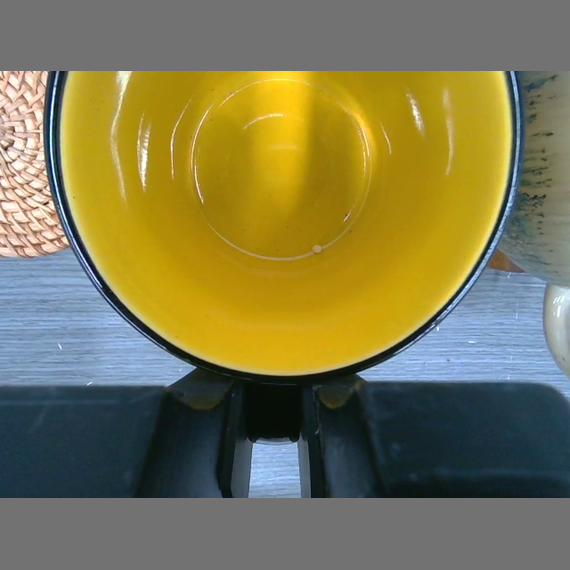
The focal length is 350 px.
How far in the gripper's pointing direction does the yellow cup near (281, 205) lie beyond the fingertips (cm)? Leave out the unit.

2.3

